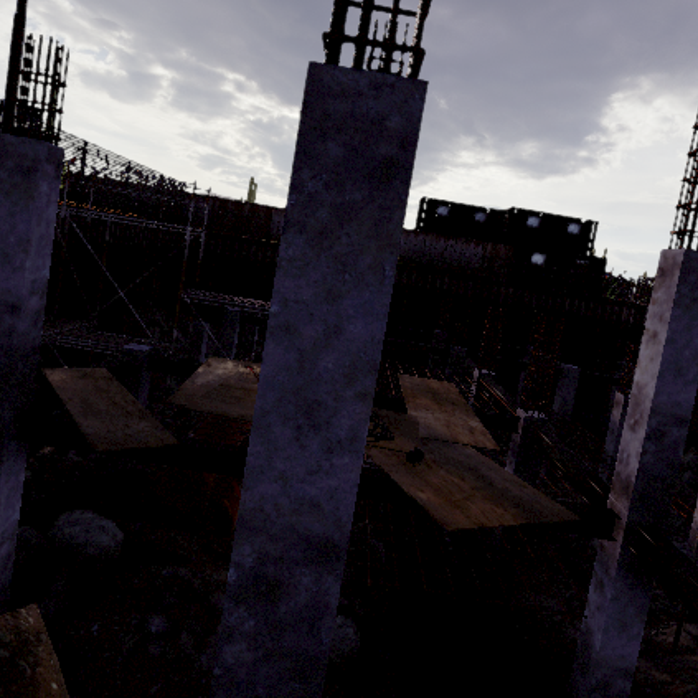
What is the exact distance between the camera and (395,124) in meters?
2.54

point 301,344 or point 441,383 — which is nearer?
point 301,344

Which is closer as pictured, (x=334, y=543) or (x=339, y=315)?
(x=339, y=315)

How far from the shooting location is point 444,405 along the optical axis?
43.1 ft

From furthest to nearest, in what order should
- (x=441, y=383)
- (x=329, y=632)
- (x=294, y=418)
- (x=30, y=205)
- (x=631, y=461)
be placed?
(x=441, y=383), (x=631, y=461), (x=30, y=205), (x=329, y=632), (x=294, y=418)

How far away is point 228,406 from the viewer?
10.1 meters

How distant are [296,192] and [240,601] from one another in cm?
220

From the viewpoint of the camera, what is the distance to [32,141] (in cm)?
740

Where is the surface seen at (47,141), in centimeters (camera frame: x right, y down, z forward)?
(-464, -320, 787)

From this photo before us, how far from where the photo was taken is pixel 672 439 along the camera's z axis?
7.94 metres

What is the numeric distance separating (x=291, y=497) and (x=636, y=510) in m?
7.17

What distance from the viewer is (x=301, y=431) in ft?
9.27

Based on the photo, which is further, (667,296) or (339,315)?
(667,296)

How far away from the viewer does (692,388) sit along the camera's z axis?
7.81m

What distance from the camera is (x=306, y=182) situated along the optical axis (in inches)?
102

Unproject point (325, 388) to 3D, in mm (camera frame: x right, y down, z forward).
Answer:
(-120, 198, 2782)

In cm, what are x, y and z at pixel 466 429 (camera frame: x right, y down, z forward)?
(248, 168, 1138)

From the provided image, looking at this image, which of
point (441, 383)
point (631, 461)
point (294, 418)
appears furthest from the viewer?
point (441, 383)

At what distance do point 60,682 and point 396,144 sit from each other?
740cm

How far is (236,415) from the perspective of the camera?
971 centimetres

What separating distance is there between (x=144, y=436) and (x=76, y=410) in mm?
1506

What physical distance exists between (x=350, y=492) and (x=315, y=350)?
777 millimetres

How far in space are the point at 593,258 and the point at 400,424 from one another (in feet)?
93.8
